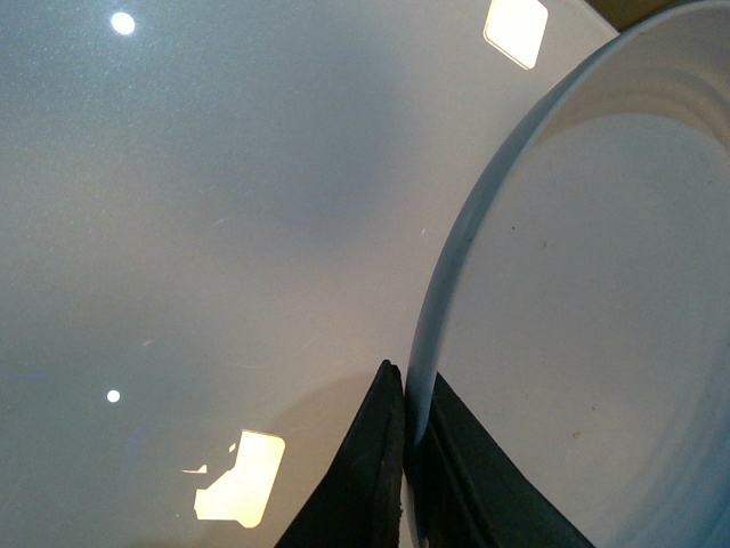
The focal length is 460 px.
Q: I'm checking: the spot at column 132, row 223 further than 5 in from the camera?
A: Yes
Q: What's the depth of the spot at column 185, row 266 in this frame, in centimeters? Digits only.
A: 30.6
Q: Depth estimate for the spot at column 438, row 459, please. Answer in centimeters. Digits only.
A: 7.7
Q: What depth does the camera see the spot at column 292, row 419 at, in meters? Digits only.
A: 0.341
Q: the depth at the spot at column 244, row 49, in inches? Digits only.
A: 12.9
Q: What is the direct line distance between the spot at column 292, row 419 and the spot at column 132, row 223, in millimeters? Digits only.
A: 177
